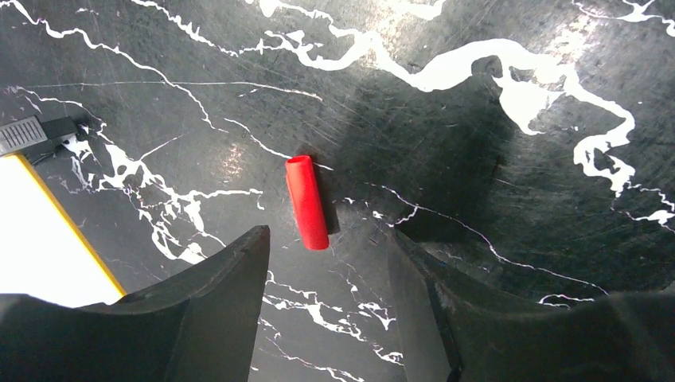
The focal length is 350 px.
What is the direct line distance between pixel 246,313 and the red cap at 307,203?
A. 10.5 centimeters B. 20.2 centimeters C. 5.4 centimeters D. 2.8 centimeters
C. 5.4 centimeters

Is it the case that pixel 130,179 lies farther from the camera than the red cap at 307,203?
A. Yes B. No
A. Yes

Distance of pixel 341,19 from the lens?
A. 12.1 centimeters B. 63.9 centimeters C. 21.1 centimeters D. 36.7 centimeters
A. 12.1 centimeters

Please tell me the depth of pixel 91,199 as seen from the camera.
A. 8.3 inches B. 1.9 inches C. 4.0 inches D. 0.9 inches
A. 8.3 inches

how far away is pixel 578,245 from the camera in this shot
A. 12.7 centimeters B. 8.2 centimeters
A. 12.7 centimeters

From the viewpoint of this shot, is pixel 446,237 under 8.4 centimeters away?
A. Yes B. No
B. No

